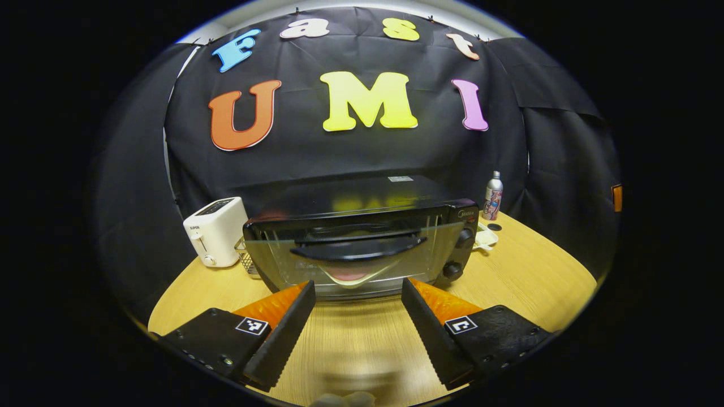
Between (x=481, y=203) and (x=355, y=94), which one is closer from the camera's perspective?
(x=355, y=94)

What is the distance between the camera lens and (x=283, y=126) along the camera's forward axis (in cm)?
49.9

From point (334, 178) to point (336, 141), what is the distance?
140mm

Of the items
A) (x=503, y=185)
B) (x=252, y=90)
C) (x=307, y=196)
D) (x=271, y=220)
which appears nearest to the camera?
(x=271, y=220)

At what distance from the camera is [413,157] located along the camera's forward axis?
58.1 centimetres

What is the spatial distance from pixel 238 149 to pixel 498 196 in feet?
2.89

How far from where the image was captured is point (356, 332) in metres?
0.21

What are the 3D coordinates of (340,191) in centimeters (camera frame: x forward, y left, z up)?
(30.1, 3.5, 3.3)

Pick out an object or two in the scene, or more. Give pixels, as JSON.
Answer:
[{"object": "black electric oven", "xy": [362, 243]}, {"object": "counter", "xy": [526, 271]}]

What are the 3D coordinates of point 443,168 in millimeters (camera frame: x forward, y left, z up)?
(606, -304, 170)

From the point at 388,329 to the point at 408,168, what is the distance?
0.54 meters

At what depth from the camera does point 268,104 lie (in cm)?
46.4

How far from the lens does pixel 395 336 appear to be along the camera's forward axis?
19.6cm

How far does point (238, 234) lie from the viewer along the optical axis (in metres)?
0.43

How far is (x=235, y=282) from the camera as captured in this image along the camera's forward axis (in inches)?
11.87

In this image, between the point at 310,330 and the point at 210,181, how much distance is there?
65.2cm

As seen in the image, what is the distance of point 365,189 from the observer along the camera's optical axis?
0.991ft

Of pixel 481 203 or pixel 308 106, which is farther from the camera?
pixel 481 203
